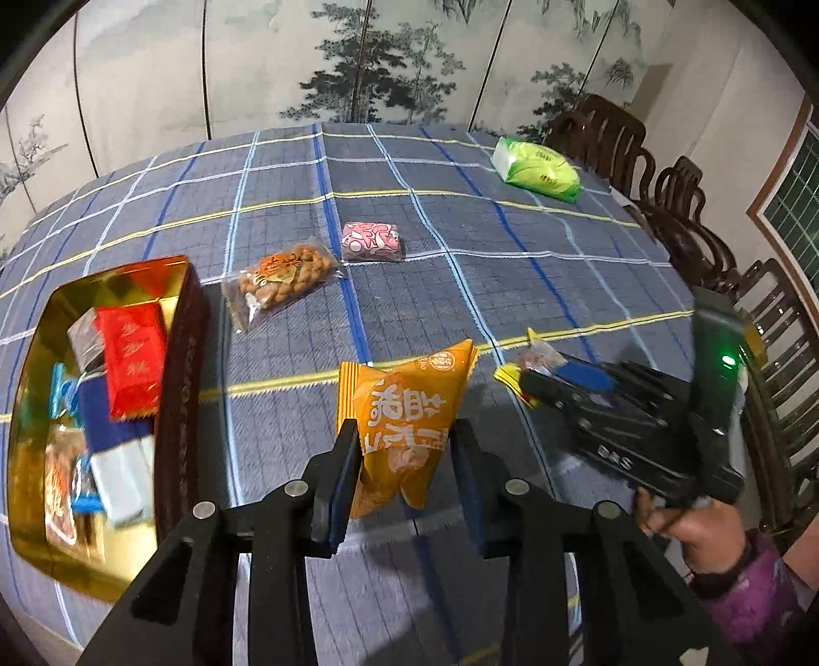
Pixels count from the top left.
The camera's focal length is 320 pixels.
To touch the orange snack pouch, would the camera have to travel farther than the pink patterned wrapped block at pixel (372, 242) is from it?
no
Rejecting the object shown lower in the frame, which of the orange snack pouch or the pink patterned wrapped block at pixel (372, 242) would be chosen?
the pink patterned wrapped block
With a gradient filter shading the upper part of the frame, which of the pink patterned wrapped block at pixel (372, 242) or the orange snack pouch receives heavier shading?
the pink patterned wrapped block
